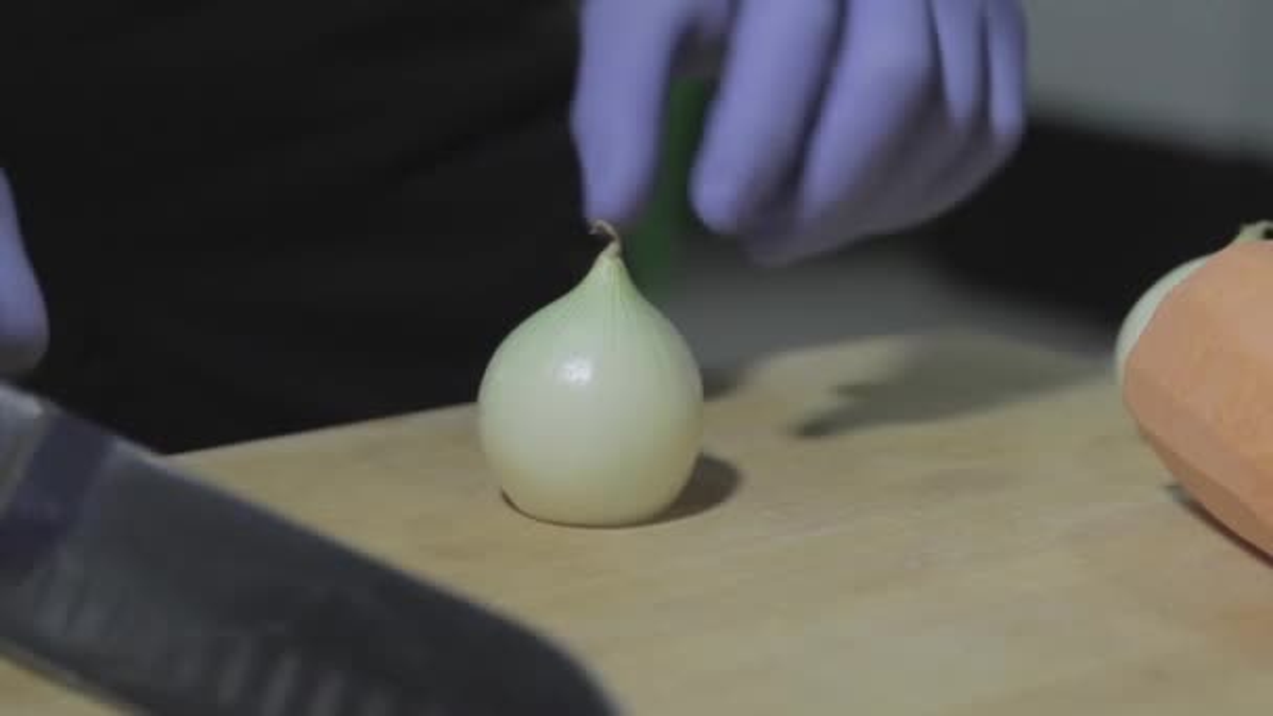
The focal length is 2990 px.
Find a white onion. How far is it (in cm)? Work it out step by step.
Location: (593, 405)
Edge pixels: (576, 524), (612, 229)
Span in the image = √((612 − 576)² + (524 − 229)²) = 297 px
Actual span ≈ 6.5 cm
Distance = focal length × actual span ÷ span in the image = 2990 × 6.5 ÷ 297 = 65.4 cm
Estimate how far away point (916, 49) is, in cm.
68.3
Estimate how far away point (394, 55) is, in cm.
81.0
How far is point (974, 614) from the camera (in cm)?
62.0
